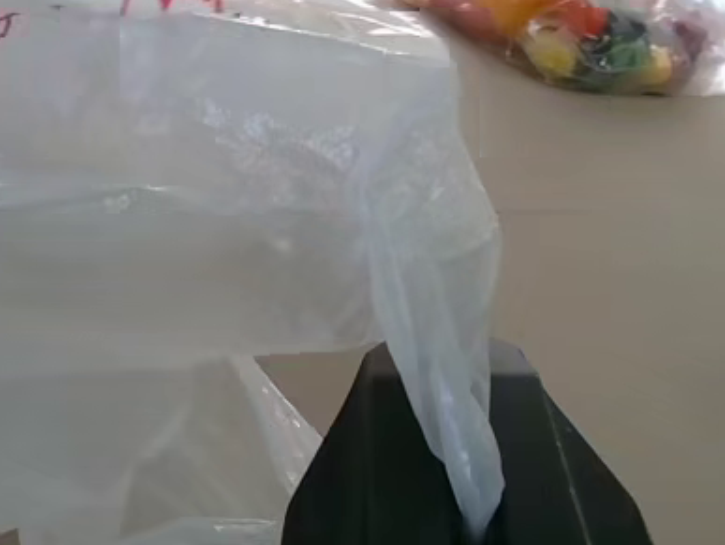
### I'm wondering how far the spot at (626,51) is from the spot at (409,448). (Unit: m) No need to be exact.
about 0.49 m

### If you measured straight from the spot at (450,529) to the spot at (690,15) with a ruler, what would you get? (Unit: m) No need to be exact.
about 0.59 m

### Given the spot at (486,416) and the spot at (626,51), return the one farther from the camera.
the spot at (626,51)

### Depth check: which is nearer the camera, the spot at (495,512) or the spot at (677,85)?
the spot at (495,512)

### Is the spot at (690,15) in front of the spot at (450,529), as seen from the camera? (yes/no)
no

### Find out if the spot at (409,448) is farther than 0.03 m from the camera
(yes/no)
yes

